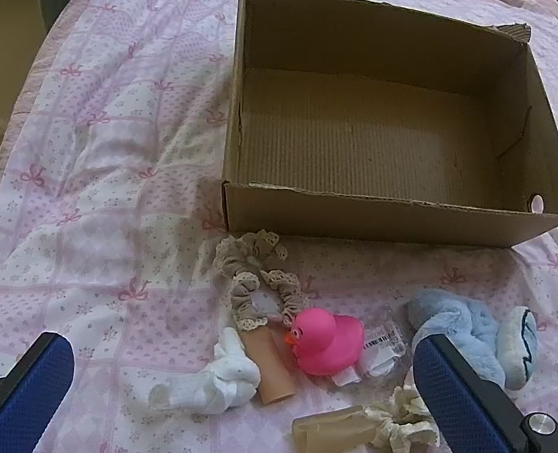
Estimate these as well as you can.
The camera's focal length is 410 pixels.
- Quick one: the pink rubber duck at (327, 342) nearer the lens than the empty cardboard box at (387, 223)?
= yes
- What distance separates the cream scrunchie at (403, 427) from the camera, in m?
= 0.214
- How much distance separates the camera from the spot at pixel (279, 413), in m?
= 0.236
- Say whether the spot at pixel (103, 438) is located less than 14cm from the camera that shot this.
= no
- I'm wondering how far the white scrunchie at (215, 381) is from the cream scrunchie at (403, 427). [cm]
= 11.6
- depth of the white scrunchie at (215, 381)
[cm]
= 22.0
